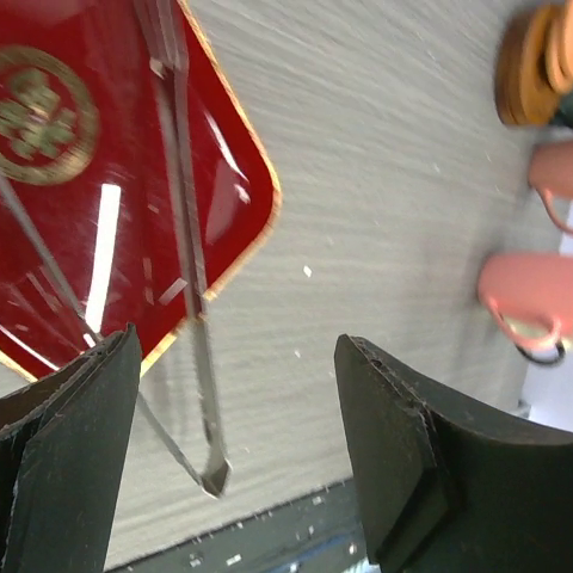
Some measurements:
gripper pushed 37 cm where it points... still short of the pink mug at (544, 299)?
No
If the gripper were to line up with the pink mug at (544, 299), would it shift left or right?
right
